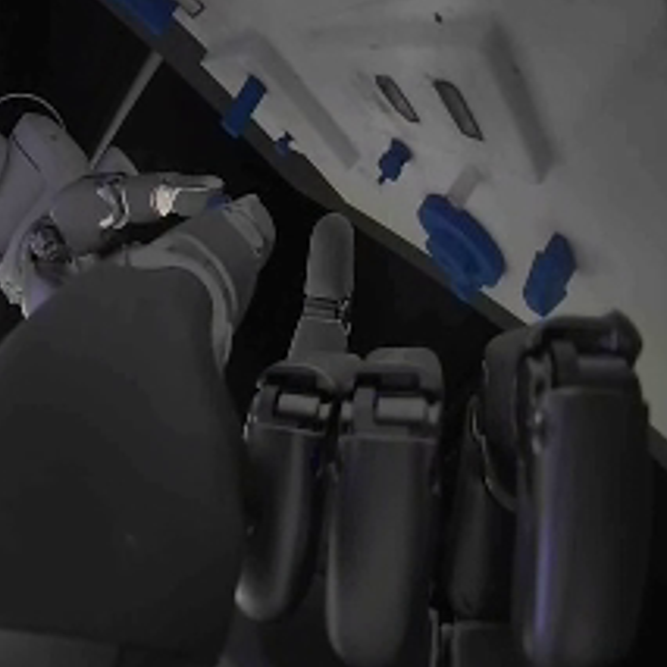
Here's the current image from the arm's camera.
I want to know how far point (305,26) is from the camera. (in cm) Roughly 19.5 centimeters.
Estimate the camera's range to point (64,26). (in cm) Depth: 99.0 centimeters.
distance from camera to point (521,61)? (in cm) I'd say 11.2 centimeters.
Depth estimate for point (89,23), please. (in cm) Close to 103.1 centimeters.
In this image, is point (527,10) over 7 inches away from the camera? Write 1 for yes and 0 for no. 0
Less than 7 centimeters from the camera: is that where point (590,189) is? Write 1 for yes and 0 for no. 0
